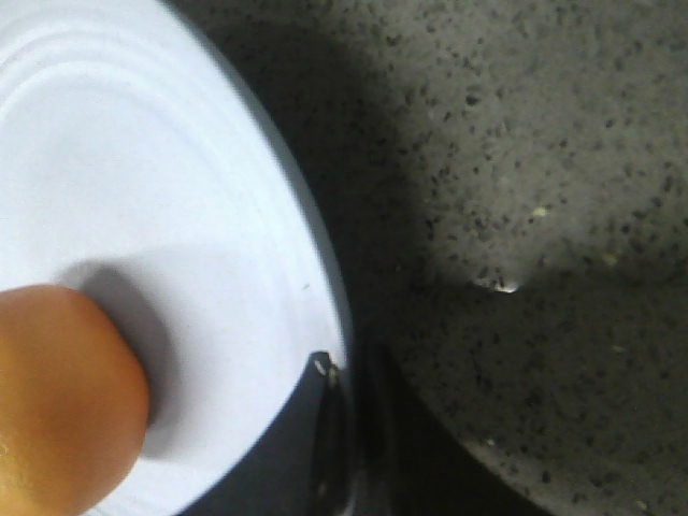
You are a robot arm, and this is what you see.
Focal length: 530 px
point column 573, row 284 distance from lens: 11.7 centimetres
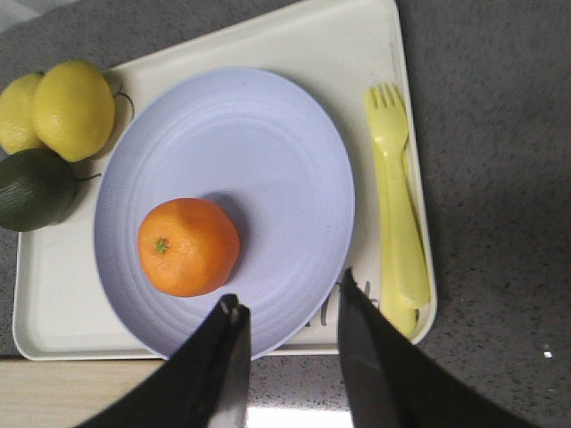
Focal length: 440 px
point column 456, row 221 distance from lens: 28.7 centimetres
